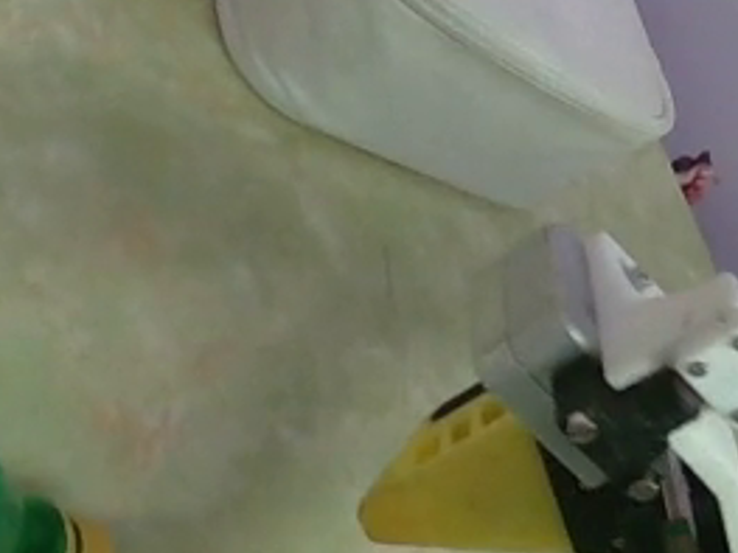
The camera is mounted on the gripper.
**Question:** Estimate the distance that separates the surface at (206, 484) and the surface at (582, 371). Report lengths in cm.
**Answer:** 18.2 cm

**Question:** Estimate the distance from the camera to the surface at (557, 127). Report lengths in cm.
**Answer:** 50.0 cm

**Question:** Tell me whether the surface at (133, 141) is closer to the camera than the surface at (604, 127). Reply YES or NO.
**Answer:** YES

**Question:** how far is it the surface at (133, 141) to the surface at (585, 447)
Report lengths in cm.
**Answer:** 23.6 cm

**Question:** is the surface at (206, 484) further away than 80 cm from cam
Reply YES or NO.
**Answer:** NO

**Question:** Camera-to-surface at (582, 371) range? Report lengths in cm.
**Answer:** 20.6 cm

**Question:** So how far is the surface at (557, 127) from the surface at (604, 127)? Report lengths in cm.
**Answer:** 2.4 cm

**Question:** Guess how far the surface at (585, 447) is from the lens. Report lengths in cm.
**Answer:** 21.4 cm

